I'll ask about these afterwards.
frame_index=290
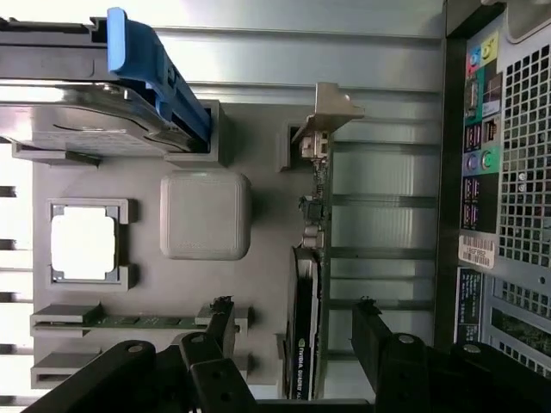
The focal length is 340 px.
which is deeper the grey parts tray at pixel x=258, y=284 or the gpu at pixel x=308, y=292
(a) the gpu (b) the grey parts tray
(b)
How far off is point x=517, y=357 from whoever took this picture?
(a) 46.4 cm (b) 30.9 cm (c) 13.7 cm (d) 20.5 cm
(d)
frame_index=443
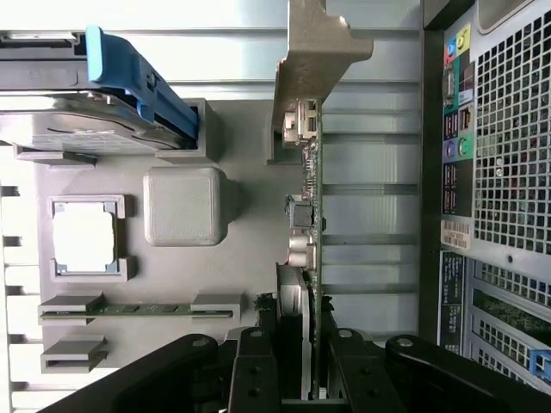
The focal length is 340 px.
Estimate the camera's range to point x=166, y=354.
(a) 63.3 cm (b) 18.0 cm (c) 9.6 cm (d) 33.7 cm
(c)
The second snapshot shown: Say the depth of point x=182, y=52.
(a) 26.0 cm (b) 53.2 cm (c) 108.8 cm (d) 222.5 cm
(a)
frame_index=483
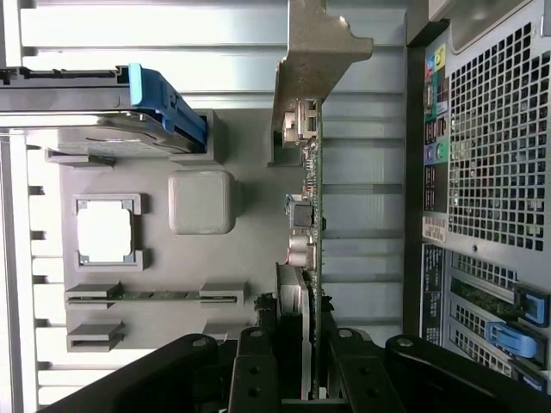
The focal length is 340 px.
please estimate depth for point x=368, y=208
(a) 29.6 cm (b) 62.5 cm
(a)
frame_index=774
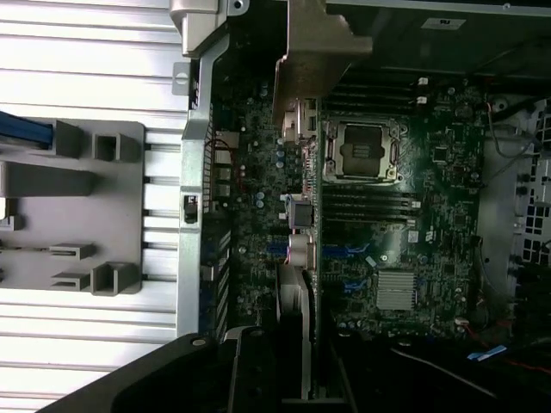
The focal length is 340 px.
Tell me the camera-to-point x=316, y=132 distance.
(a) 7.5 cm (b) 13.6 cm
(b)
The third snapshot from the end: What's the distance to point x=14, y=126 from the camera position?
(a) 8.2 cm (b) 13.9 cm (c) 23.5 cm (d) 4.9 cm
(b)
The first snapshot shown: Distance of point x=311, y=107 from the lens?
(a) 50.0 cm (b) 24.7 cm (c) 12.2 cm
(b)
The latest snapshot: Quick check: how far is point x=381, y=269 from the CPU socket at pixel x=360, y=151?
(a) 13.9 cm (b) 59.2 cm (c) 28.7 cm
(a)
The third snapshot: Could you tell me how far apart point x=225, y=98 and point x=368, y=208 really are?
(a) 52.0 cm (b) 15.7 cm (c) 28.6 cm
(b)
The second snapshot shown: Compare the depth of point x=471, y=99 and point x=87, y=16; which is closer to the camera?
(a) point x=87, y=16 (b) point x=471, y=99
(b)
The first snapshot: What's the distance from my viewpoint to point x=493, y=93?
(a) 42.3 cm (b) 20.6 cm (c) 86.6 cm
(b)
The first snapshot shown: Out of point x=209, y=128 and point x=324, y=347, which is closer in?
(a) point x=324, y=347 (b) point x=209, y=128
(b)
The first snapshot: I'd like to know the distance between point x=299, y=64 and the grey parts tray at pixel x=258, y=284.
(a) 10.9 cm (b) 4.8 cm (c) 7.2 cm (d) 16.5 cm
(d)
